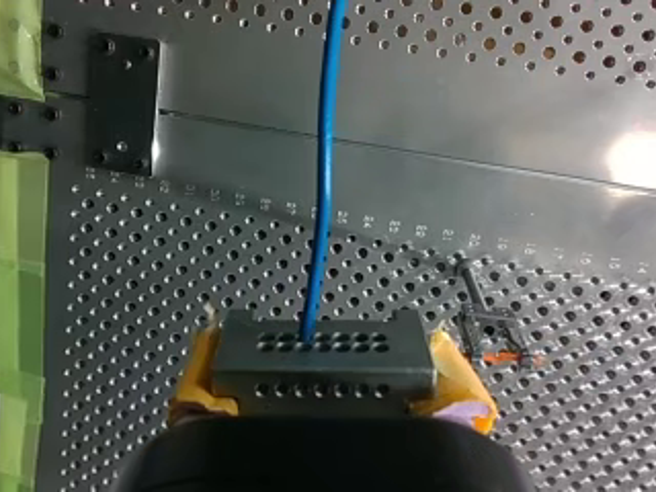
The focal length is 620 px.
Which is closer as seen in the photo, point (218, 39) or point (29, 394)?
point (218, 39)

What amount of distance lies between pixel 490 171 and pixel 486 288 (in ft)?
0.288

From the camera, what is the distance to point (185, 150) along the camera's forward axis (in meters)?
0.466

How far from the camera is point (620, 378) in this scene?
473 mm

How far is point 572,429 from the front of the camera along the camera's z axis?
1.598ft

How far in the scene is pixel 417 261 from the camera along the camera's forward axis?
0.473 meters

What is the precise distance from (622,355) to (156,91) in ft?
1.307

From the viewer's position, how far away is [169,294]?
0.496 meters

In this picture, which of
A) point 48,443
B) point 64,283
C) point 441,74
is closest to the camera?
point 441,74

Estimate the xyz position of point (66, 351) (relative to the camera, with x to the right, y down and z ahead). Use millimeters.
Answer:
(-222, 90, 520)

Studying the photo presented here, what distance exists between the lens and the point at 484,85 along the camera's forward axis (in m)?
0.433

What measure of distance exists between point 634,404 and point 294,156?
1.057 feet

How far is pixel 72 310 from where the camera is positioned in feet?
1.671

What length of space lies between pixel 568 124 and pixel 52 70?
0.375 meters

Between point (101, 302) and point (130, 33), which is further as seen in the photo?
point (101, 302)

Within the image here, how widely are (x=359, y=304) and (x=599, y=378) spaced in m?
0.190

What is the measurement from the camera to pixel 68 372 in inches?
20.68

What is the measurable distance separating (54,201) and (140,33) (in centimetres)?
14.8

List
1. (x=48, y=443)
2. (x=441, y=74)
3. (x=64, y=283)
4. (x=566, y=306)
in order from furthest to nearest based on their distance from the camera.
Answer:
(x=48, y=443), (x=64, y=283), (x=566, y=306), (x=441, y=74)

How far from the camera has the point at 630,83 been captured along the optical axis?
423 millimetres

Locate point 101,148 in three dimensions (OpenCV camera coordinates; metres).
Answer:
(-0.172, -0.074, 0.468)

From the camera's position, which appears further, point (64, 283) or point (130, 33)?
point (64, 283)

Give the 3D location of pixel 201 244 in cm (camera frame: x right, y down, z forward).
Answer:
(-9.9, -0.1, 48.3)
